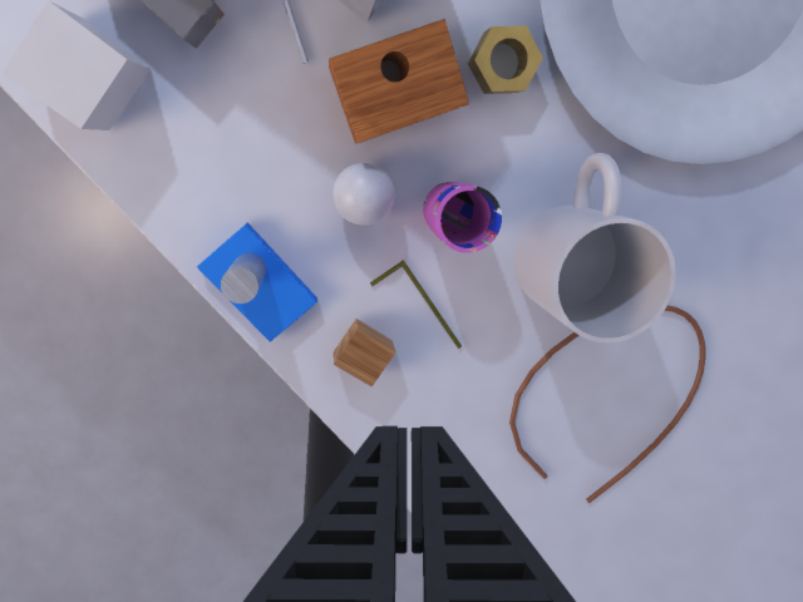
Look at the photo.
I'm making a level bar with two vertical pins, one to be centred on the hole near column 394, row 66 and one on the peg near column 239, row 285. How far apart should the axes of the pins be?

15.6 centimeters.

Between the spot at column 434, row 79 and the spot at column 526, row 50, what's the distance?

6.9 centimeters.

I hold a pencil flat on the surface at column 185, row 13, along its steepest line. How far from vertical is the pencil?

90°.

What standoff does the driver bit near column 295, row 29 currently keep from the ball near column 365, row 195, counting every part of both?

7.0 centimeters.

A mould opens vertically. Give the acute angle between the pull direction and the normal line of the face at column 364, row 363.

0°.

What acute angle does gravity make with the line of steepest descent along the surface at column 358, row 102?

90°.

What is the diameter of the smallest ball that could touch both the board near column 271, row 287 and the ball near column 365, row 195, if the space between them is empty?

5.3 centimeters.

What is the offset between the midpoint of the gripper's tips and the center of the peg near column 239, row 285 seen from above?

7.2 centimeters.

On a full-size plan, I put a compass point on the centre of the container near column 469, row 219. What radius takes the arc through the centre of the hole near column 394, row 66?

9.8 centimeters.

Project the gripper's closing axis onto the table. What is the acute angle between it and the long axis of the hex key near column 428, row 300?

57°.

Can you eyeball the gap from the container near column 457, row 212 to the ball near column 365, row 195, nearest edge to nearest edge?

2.3 centimeters.

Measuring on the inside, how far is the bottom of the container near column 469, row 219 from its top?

5.6 centimeters.

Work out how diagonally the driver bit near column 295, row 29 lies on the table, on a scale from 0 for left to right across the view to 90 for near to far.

73°.

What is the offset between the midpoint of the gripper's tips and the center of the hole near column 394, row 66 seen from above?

10.7 centimeters.

